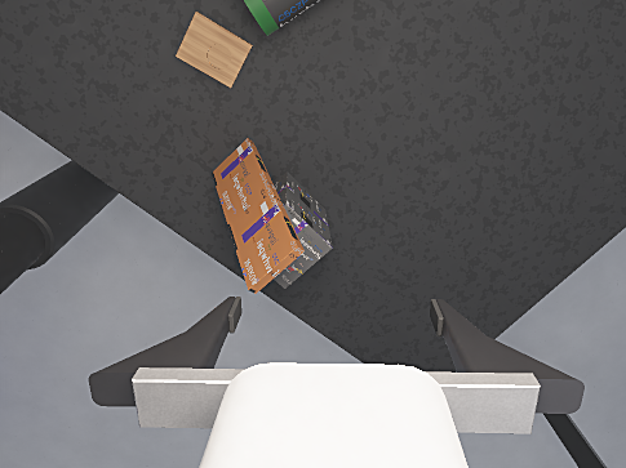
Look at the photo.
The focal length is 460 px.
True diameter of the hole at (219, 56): 27 mm
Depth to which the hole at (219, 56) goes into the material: 3 mm
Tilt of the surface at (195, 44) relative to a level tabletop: 0°
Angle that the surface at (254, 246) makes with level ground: 65°
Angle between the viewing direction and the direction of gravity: 24°
